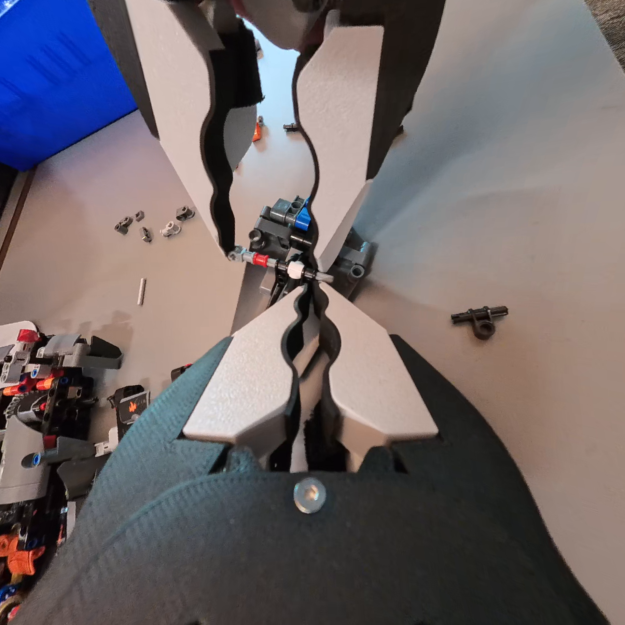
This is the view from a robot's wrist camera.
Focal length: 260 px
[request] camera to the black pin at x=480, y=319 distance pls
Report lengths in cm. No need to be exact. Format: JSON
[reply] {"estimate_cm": 13}
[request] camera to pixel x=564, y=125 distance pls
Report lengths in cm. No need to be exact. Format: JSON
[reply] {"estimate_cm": 14}
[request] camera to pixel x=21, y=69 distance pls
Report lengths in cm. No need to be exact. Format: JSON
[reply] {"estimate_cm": 26}
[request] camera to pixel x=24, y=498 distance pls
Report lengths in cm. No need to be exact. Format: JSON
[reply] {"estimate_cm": 15}
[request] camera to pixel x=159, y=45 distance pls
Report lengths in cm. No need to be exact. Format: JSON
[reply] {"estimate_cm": 8}
